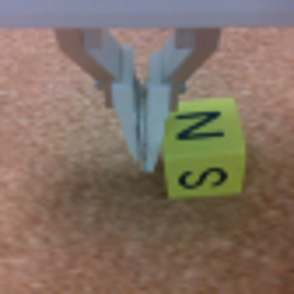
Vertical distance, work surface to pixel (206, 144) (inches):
1.3
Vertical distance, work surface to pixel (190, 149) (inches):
1.3
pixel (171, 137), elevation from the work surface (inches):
1.3
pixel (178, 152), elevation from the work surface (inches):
1.3
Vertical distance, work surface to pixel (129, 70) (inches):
2.6
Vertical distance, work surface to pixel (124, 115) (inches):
1.9
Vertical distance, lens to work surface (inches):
6.1
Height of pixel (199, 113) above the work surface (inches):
1.3
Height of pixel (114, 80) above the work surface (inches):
2.6
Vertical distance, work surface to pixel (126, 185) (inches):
0.0
